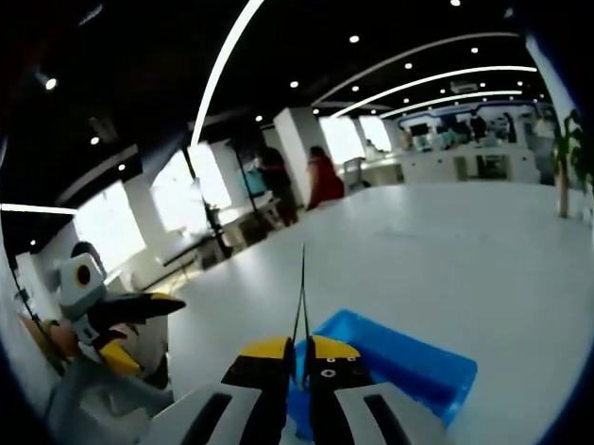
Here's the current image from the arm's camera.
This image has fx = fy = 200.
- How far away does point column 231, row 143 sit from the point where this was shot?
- 1843 millimetres
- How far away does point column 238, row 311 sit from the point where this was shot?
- 379 millimetres
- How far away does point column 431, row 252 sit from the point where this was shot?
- 338 millimetres
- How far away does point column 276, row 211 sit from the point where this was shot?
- 2460 millimetres
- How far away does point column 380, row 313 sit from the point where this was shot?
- 252 millimetres
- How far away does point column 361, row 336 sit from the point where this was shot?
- 194 millimetres
